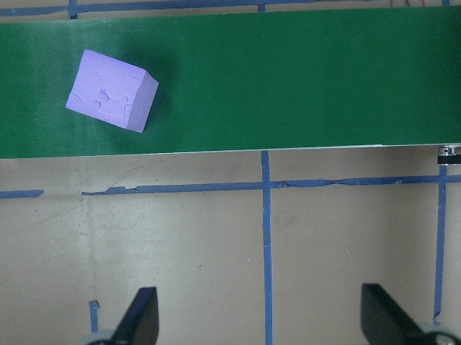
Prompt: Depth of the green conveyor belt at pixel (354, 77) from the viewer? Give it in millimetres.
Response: around 373 mm

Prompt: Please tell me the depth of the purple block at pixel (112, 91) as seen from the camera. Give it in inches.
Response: around 12.8 in

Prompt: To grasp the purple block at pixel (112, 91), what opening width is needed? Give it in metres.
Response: around 0.078 m

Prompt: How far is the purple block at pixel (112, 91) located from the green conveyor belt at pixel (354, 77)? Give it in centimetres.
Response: around 26.0 cm

